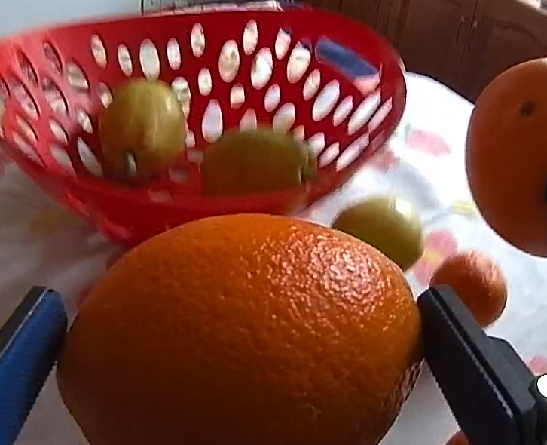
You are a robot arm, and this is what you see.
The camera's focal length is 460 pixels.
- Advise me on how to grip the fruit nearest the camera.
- Hold it gently but firmly from both sides, without squeezing hard.
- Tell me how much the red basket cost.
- I can't tell the basket's price from a photo.
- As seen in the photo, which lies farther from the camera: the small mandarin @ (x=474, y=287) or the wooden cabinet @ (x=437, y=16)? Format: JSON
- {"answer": "wooden cabinet"}
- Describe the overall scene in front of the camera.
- A large orange fruit sits between the gripper's dark fingers, close to the camera. Behind it is a red basket with oval holes holding greenish fruits, and more green and orange fruits are nearby. They rest on a white cloth with a faded colored pattern.
